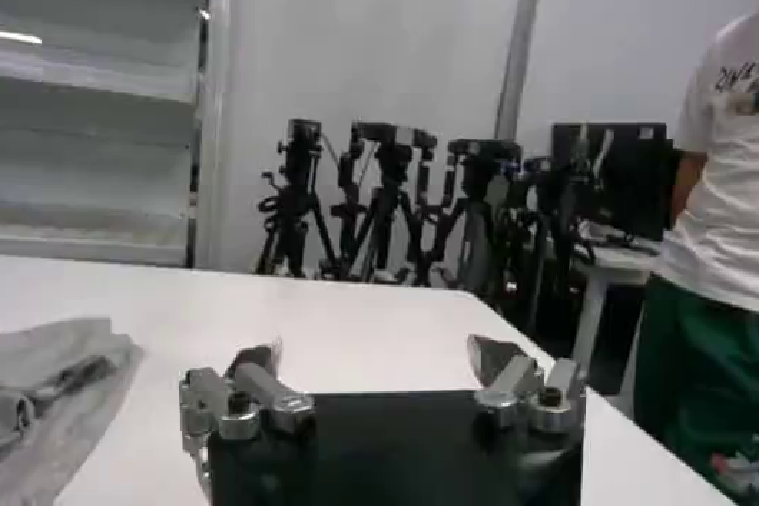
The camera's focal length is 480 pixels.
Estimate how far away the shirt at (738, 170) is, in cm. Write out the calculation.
Physical size ≈ 50.8 cm
Endpoints: (738, 20), (738, 306)
Apparent size = 306 - 20 = 286 px
Depth = focal length × physical size / apparent size = 480 × 50.8 / 286 = 85.3 cm
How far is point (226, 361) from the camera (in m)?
0.450
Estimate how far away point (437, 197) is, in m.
1.701
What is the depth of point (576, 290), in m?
1.417
